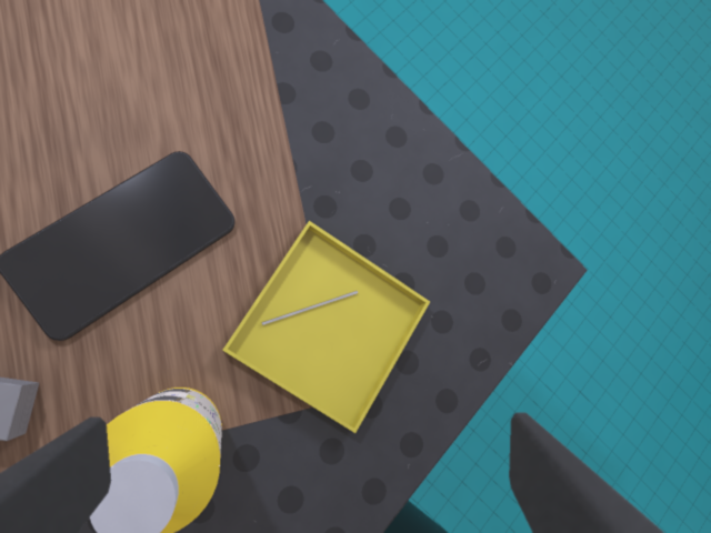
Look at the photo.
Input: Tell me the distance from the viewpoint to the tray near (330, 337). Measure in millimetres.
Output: 415 millimetres
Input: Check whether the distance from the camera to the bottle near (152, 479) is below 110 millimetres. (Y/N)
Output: N
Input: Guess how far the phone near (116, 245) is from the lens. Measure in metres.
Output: 0.38 metres
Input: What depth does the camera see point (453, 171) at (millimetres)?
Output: 466 millimetres
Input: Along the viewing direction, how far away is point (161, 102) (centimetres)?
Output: 42 centimetres
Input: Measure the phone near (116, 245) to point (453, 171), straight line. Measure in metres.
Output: 0.28 metres
